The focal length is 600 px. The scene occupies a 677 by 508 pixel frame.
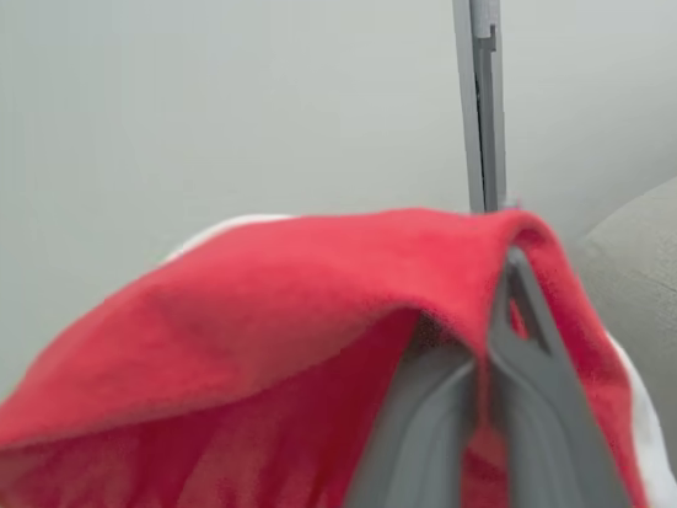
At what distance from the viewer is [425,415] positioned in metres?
0.070

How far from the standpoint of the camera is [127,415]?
0.108 metres

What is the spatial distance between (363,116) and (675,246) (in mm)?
385

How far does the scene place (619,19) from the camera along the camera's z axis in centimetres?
83.5

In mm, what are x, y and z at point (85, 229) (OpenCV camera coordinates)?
(-230, -25, 633)

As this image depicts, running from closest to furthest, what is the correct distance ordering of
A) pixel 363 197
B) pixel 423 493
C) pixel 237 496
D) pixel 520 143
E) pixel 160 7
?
pixel 423 493 → pixel 237 496 → pixel 160 7 → pixel 363 197 → pixel 520 143

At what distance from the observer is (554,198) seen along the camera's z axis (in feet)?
3.069

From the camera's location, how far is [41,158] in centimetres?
59.2

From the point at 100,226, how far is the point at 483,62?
0.486 meters

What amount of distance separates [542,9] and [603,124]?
0.820 ft

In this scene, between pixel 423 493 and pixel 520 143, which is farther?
pixel 520 143

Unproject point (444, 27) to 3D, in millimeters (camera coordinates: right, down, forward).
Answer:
(127, -280, 719)

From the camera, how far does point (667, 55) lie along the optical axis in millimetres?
915

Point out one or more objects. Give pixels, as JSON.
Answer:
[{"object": "red fabric", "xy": [238, 412]}]

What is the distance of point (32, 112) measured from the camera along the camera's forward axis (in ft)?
1.887

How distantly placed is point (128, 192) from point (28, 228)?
0.086 metres

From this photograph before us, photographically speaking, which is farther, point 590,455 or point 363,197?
point 363,197

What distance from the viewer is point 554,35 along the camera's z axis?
79.7 centimetres
